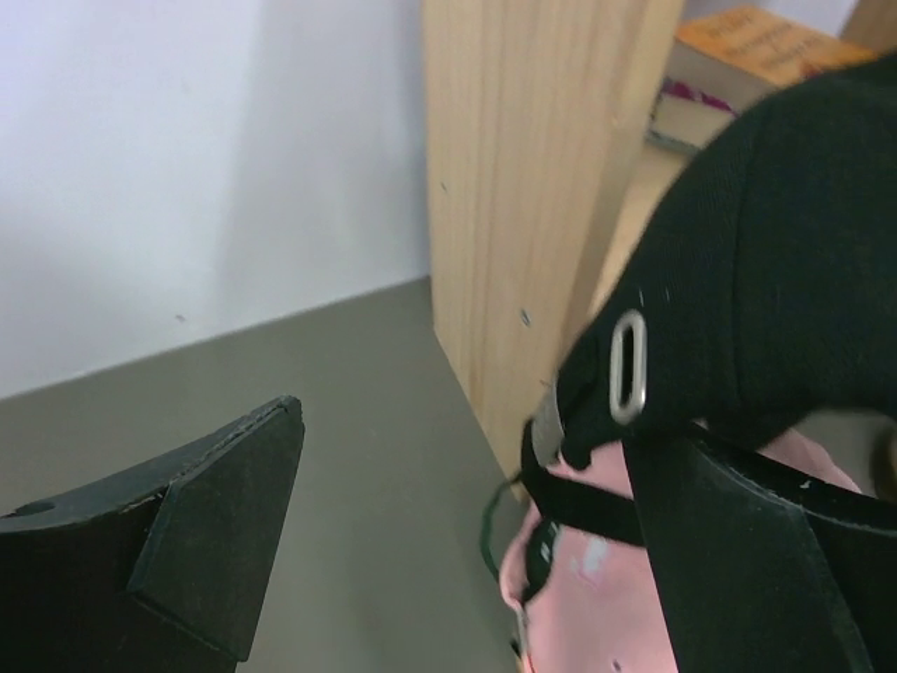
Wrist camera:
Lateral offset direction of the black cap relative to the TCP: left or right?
Right.
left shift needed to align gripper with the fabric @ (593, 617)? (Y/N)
N.
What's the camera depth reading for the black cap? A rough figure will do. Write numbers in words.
Eight centimetres.
